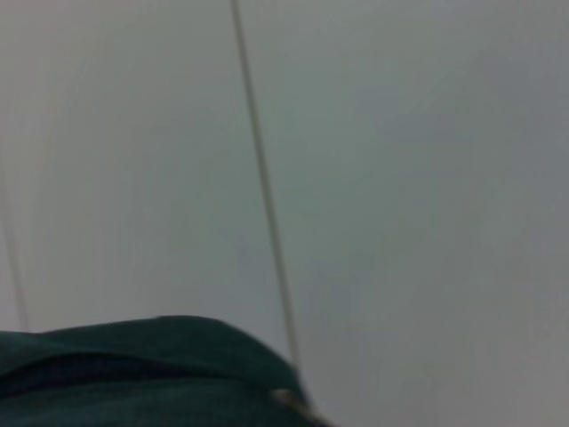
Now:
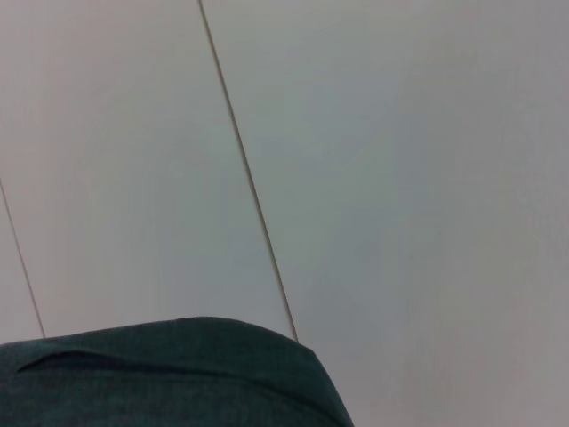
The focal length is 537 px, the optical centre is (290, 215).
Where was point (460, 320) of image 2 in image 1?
[482, 354]
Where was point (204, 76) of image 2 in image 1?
[236, 55]
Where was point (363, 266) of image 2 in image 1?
[382, 281]
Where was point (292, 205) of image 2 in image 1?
[313, 204]
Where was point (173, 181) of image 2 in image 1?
[187, 163]
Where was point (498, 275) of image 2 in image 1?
[532, 310]
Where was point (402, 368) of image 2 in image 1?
[410, 397]
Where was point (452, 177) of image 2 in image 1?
[495, 196]
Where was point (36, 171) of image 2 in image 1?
[40, 134]
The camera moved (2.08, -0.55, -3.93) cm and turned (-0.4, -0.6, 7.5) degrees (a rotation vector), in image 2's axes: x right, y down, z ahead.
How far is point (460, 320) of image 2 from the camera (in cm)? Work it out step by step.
In image 1: (482, 354)
Lens distortion: small
Corrected for the turn = (482, 354) rotated by (0.4, 0.6, -7.5) degrees = (504, 324)
Parallax in x = 504 - 460 = 44 px
Pixels from centre = 504 - 290 = 214 px
Depth = (focal length * move right - pixels from centre * move ahead) / parallax = (537 * 2.08 - 214 * (-3.93)) / 44 = (1116.96 - (-841.02)) / 44 = 1957.98 / 44 = 44.5 cm
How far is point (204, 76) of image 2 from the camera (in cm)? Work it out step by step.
In image 1: (236, 55)
Lens distortion: small
Corrected for the turn = (236, 55) rotated by (0.4, 0.6, -7.5) degrees = (221, 59)
Parallax in x = 221 - 204 = 17 px
Pixels from centre = 221 - 290 = -69 px
Depth = (focal length * move right - pixels from centre * move ahead) / parallax = (537 * 2.08 - (-69) * (-3.93)) / 17 = (1116.96 - 271.17) / 17 = 845.79 / 17 = 49.8 cm
